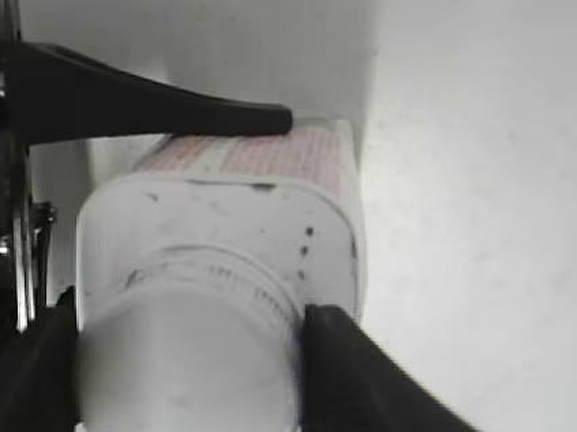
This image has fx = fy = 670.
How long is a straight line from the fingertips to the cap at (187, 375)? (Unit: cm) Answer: 1.7 centimetres, roughly.
